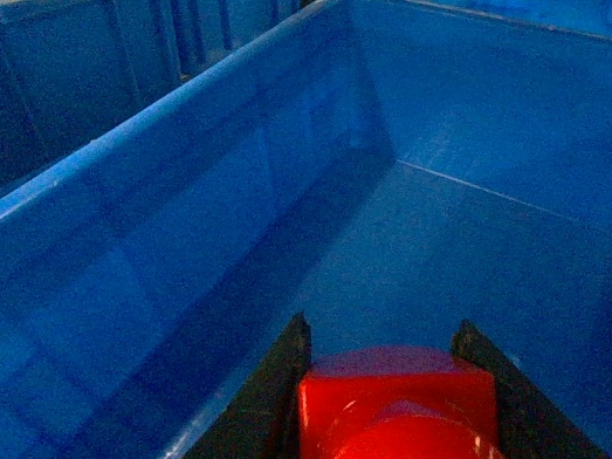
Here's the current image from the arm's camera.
Say how far the spot at [164, 108] is from the red block at [398, 415].
A) 86.9 cm
B) 46.0 cm
C) 24.3 cm
Answer:
C
Say how far the spot at [328, 64] is from the spot at [97, 445].
A) 32.8 cm
B) 60.2 cm
C) 110.4 cm
D) 17.9 cm
Answer:
A
Say how far the spot at [309, 59] is from the spot at [159, 8].
A) 69.2 cm
B) 14.9 cm
C) 32.2 cm
Answer:
C
Say how far the spot at [48, 329] is from the spot at [408, 399].
A) 23.3 cm
B) 42.7 cm
C) 78.1 cm
Answer:
A
Where along the depth axis is the spot at [328, 64], counting from the camera?
A) 40.1 cm
B) 21.0 cm
Answer:
A
